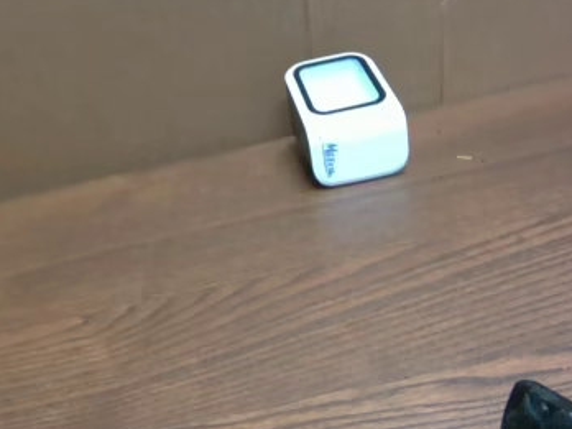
I'm trying to tell which is farther from the camera, the spot at <436, 133> or the spot at <564, 183>. The spot at <436, 133>.
Give me the depth of the spot at <349, 58>. Approximately 0.557 m.
Distance of the spot at <446, 189> from the lens? Approximately 0.484 m.
I wonder if the spot at <334, 327> is further away from the camera than the spot at <124, 132>. Yes or no? No.
quick q: the spot at <515, 206> farther from cam than the brown cardboard wall at <79, 41>? Yes or no? No.
Tell me the distance between the spot at <334, 327> and the spot at <436, 133>. Approximately 0.308 m.
Determine the distance from the brown cardboard wall at <79, 41> to the spot at <124, 132>. Approximately 0.111 m.
